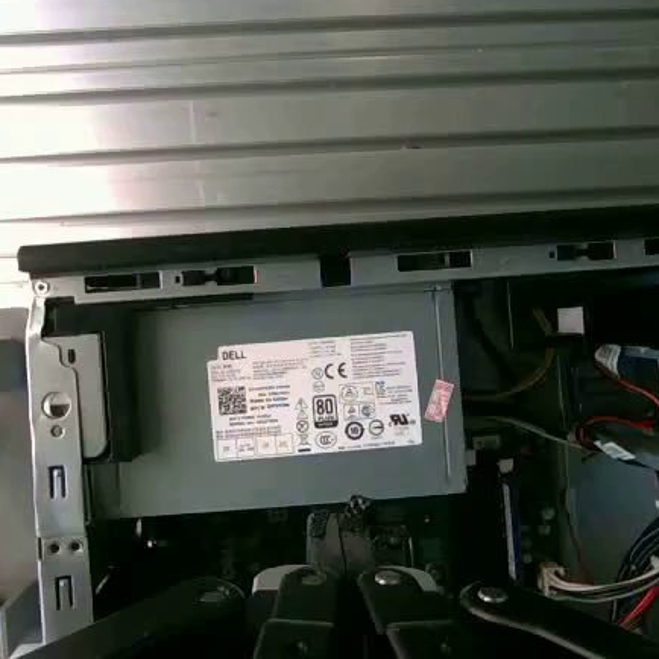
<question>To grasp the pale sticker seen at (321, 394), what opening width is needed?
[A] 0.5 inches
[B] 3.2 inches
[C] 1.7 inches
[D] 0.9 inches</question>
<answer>[C]</answer>
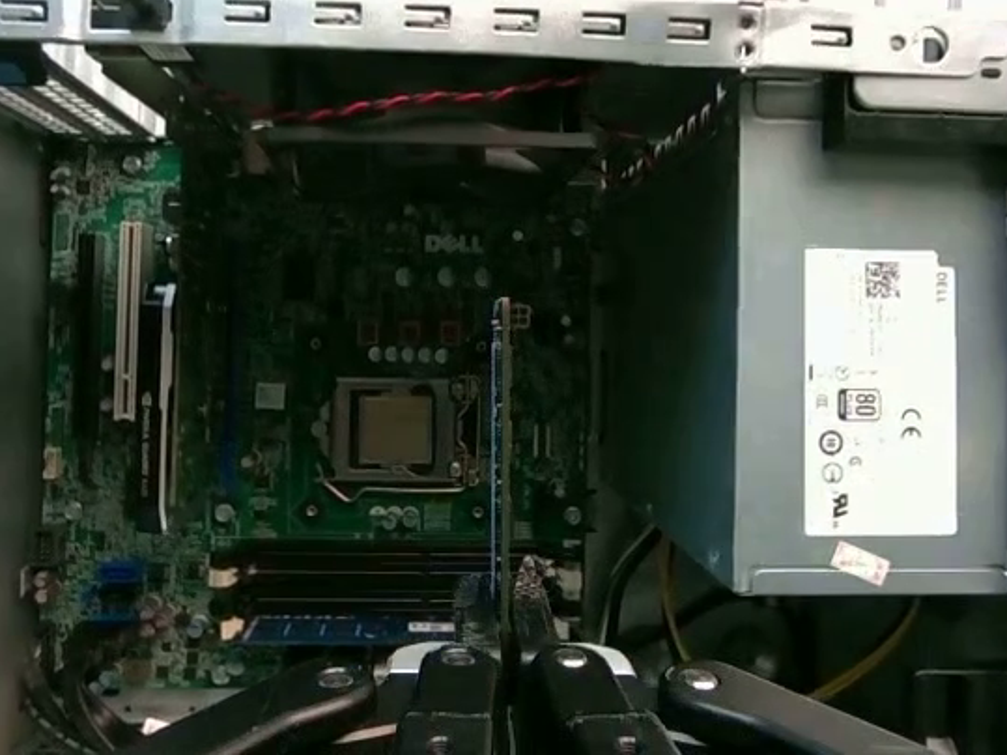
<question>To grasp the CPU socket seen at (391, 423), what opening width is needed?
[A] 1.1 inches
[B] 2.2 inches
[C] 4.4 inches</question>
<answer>[B]</answer>
